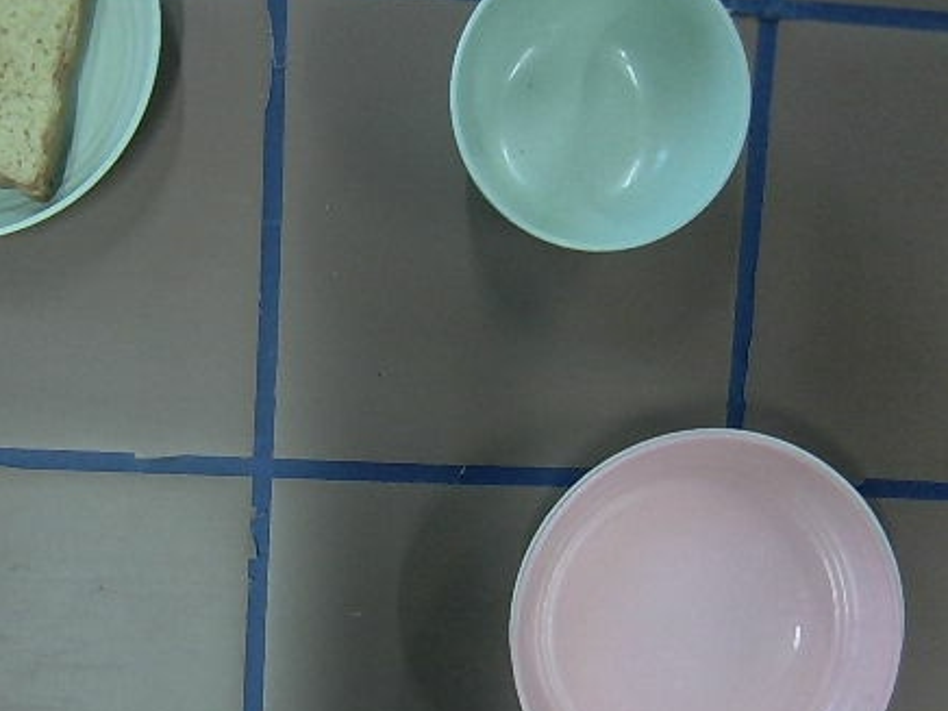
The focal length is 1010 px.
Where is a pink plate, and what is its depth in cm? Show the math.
Pixel: (707, 603)
Endpoints: (512, 633), (901, 633)
Apparent size = 901 − 512 = 389 px
Real size ≈ 19.9 cm
Distance from the camera = focal length × real size / apparent size = 1010 × 19.9 / 389 = 51.7 cm
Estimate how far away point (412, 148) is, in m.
0.504
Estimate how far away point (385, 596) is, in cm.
52.2
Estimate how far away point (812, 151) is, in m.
0.515
